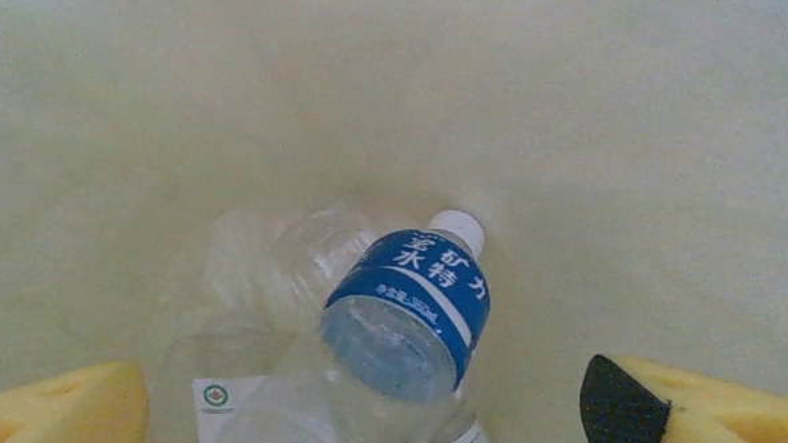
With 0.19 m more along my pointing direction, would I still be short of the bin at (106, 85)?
Yes

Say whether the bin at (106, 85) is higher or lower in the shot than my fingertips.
Higher

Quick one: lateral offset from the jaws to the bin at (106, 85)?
Left by 0.168 m

